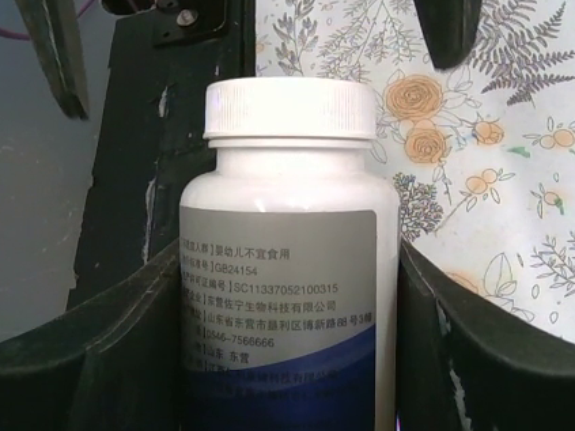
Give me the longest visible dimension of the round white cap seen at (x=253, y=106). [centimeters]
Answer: Approximately 4 centimeters.
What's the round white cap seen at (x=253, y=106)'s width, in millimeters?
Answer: Approximately 12 millimeters.
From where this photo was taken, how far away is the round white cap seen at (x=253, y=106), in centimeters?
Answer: Approximately 10 centimeters.
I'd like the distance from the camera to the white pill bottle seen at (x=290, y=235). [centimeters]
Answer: Approximately 10 centimeters.
